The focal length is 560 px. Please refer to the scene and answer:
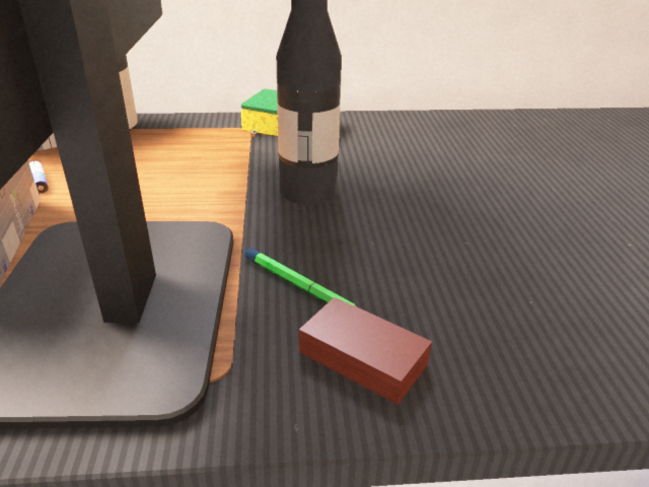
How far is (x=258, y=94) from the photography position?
71.4cm

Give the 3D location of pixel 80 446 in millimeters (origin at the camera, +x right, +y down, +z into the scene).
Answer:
(-141, 117, 320)

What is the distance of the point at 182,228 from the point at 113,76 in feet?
0.589

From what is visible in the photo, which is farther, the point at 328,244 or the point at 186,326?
the point at 328,244

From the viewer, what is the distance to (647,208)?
1.857 feet

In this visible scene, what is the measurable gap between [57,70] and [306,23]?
0.787 feet

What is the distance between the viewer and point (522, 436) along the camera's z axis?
33.3 centimetres

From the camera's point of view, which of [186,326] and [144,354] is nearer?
[144,354]

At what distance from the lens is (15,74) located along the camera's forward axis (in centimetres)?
27.3

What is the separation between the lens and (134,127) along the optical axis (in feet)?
2.338

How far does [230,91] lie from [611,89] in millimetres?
681

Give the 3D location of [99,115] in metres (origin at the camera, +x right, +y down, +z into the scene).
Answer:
(-0.127, -0.073, 0.314)

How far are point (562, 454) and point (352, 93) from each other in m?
0.753

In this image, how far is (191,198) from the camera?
1.833 feet

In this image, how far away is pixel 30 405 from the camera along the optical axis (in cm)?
32.9

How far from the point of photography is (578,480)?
1288 mm

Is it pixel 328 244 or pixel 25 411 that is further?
pixel 328 244
